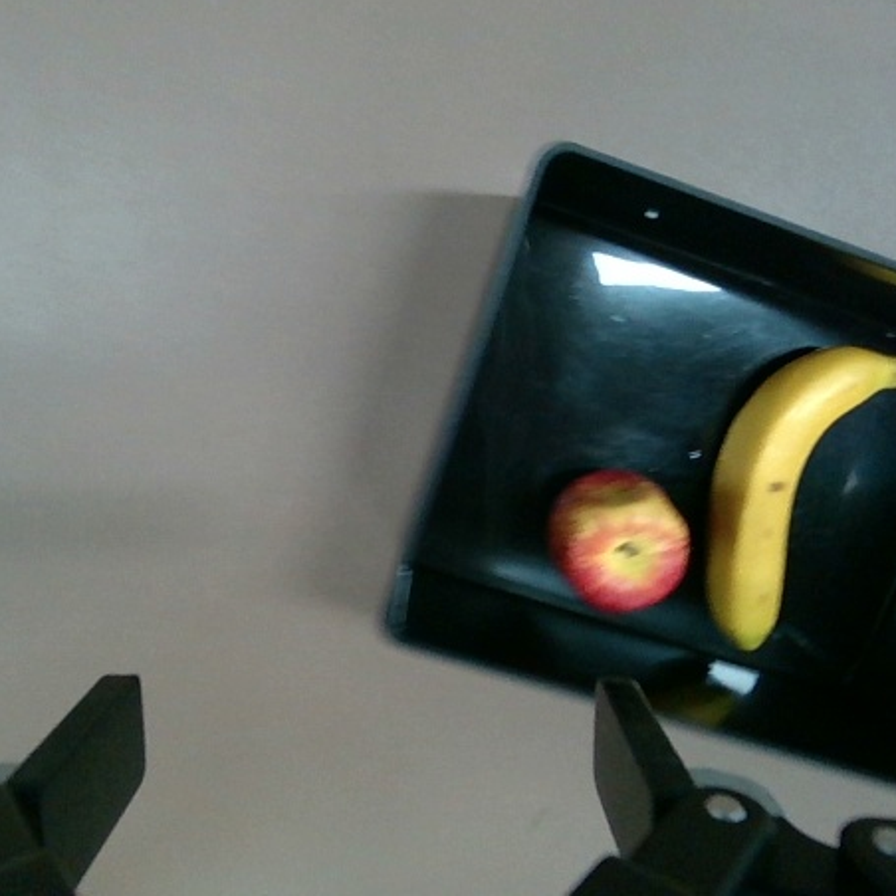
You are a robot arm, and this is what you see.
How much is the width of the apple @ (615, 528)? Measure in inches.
2.7 inches
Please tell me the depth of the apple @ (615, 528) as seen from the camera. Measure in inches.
15.7 inches
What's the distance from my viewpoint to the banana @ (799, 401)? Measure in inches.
16.2 inches
